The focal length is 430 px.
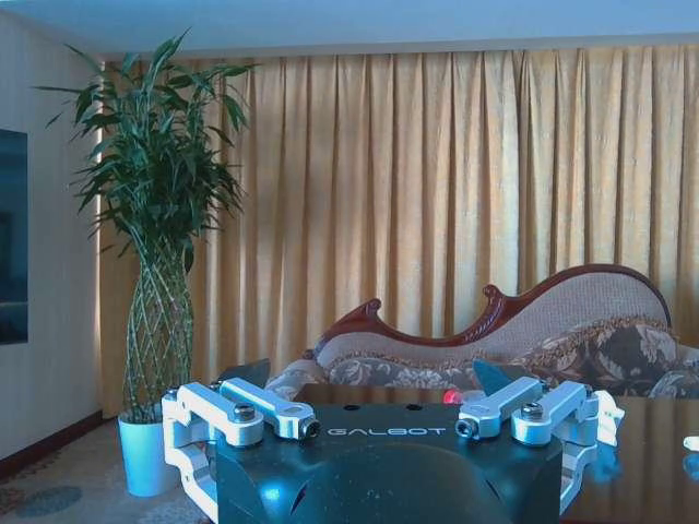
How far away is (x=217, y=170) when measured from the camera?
6.941 feet

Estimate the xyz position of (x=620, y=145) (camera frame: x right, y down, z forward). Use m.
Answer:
(1.603, -0.727, 2.546)

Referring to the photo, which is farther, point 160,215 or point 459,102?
point 459,102

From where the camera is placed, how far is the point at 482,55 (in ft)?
8.420

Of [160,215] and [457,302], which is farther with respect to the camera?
[457,302]

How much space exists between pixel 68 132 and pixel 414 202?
207.7 centimetres

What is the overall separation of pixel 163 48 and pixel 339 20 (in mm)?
859

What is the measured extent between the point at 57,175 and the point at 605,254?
10.530ft

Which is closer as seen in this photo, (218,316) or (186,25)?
(186,25)

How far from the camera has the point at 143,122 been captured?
194.0 centimetres

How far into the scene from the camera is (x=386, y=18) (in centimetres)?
212.7

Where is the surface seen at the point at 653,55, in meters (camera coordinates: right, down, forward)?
(1.773, -1.250, 2.512)

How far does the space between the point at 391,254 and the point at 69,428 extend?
2183mm

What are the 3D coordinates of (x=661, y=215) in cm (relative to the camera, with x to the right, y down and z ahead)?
(181.5, -30.5, 250.5)

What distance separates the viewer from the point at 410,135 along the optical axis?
2613 millimetres

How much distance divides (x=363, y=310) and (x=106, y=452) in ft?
5.489

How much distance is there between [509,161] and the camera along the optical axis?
2534 mm

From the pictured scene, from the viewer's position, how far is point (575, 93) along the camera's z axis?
2.557 m

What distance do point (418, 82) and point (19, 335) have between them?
247.9 centimetres

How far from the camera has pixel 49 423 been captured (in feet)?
7.850

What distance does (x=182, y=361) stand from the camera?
81.63 inches
